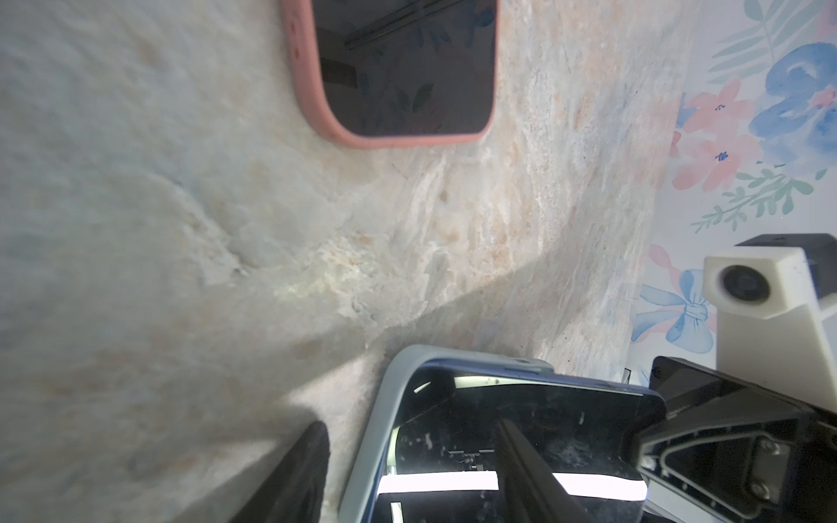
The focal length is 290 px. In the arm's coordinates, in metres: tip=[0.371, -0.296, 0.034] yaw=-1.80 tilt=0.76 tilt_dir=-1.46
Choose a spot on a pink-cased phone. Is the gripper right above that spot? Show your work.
Pink-cased phone: pixel (309, 73)
Going straight down, the gripper lands at: (385, 416)
Offset right in the picture ≈ -0.021 m
Offset up in the picture ≈ 0.095 m
Picture right, in the arm's axes = (cos(yaw), sin(yaw)) = (cos(-1.80), sin(-1.80)) = (-0.227, -0.974)
Picture up, in the arm's axes = (-sin(yaw), cos(yaw)) = (0.974, -0.227)
Move = offset right × picture right + offset up × picture up = -0.021 × (-0.227, -0.974) + 0.095 × (0.974, -0.227) = (0.097, -0.001) m
Target = tip + move = (0.371, -0.296) + (0.097, -0.001) = (0.468, -0.297) m
Length of the move = √(0.097² + (-0.001)²) = 0.097 m
Lined up (within 0.02 m)? 0.097 ≥ 0.02, so no
